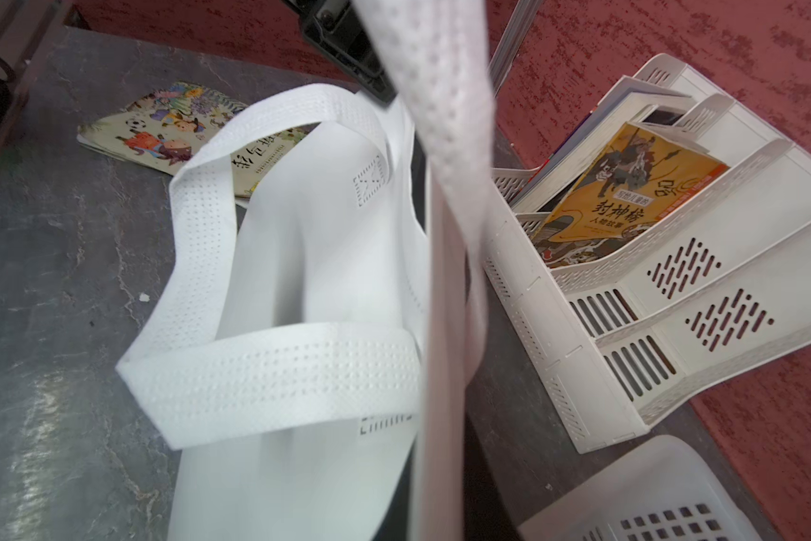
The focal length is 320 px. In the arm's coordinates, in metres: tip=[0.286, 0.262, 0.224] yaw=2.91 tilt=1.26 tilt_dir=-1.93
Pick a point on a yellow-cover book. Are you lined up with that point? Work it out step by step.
Yellow-cover book: at (627, 189)
Where the gripper would land if lowered vertically: (333, 521)
Error right in the image ≈ 0.228 m
Error up in the image ≈ 0.265 m
Image right, in the arm's axes = (cos(yaw), sin(yaw)) = (cos(2.91), sin(2.91)) = (-0.973, 0.230)
Image up, in the arm's axes = (-sin(yaw), cos(yaw)) = (-0.230, -0.973)
Move = error right × image right + error up × image up = 0.228 × (-0.973, 0.230) + 0.265 × (-0.230, -0.973) = (-0.283, -0.205) m
New position = tip + move = (0.286, 0.262) + (-0.283, -0.205) = (0.003, 0.057) m
Distance to move = √((-0.283)² + (-0.205)²) = 0.349 m
Lined up (within 0.02 m)? 0.349 ≥ 0.02, so no
